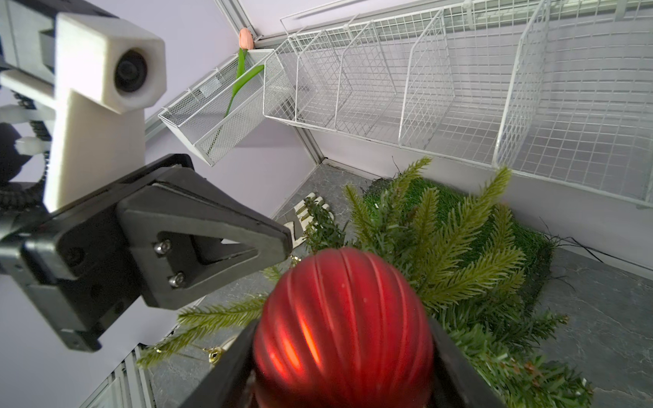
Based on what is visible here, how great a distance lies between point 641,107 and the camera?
248 millimetres

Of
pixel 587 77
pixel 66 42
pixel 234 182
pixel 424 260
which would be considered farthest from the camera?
pixel 234 182

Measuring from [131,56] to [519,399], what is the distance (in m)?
0.291

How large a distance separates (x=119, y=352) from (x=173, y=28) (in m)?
0.760

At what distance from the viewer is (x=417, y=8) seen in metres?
0.316

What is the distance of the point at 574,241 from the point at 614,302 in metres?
0.095

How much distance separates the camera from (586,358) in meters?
0.348

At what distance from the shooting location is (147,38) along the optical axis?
0.358 ft

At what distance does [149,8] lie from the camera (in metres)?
0.538

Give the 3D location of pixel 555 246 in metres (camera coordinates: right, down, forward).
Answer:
(0.401, 0.068, 0.432)

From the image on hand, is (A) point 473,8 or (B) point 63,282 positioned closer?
(B) point 63,282

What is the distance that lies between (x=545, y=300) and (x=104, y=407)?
3.203 feet

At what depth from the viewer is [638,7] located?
0.195 m

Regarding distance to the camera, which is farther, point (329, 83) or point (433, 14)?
point (329, 83)

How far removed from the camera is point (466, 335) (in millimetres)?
166

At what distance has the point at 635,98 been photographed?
0.807 ft

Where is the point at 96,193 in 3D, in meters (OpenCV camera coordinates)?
(-0.112, -0.005, 0.131)

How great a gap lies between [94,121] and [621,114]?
45.9 cm

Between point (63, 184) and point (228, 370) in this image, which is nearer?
point (228, 370)

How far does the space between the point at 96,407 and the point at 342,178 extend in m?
0.818

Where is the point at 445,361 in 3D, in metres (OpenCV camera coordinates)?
(0.031, 0.038, 0.067)

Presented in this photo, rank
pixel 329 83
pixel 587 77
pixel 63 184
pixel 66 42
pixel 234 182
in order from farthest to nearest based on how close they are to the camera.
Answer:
1. pixel 234 182
2. pixel 329 83
3. pixel 587 77
4. pixel 63 184
5. pixel 66 42

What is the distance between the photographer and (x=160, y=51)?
0.118 metres
